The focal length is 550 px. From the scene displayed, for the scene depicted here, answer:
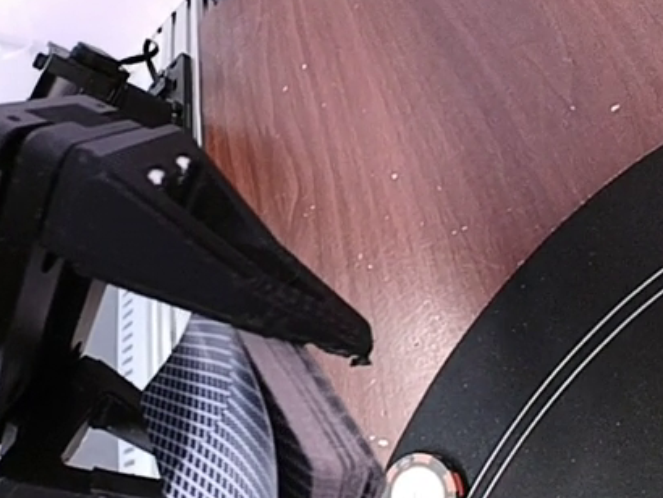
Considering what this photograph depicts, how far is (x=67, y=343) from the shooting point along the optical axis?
0.152 metres

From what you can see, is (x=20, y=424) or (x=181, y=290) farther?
(x=20, y=424)

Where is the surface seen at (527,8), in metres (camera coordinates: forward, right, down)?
(0.273, 0.111, -0.133)

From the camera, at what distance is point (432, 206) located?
0.280 meters

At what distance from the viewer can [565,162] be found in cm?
23.6

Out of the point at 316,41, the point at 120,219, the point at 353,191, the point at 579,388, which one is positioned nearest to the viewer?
the point at 120,219

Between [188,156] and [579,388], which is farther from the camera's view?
[579,388]

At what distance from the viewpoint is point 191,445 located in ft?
0.366

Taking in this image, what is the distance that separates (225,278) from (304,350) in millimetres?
23

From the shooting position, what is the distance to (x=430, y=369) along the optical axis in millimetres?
252

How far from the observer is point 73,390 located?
0.154 metres

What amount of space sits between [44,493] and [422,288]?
197 mm

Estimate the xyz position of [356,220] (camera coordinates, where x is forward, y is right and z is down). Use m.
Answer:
(0.313, 0.014, -0.016)

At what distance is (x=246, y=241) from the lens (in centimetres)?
13.8

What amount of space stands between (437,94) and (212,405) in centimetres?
24.0

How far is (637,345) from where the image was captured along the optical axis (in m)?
0.189

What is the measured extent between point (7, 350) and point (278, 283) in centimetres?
6.2

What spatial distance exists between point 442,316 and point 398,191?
77mm

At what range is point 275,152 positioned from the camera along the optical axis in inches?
15.15

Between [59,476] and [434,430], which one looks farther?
[434,430]

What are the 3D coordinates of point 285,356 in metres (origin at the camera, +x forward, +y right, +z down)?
(0.111, -0.009, 0.022)

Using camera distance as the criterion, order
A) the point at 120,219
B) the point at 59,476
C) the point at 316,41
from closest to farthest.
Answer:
the point at 120,219
the point at 59,476
the point at 316,41

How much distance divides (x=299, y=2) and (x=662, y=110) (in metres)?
0.310
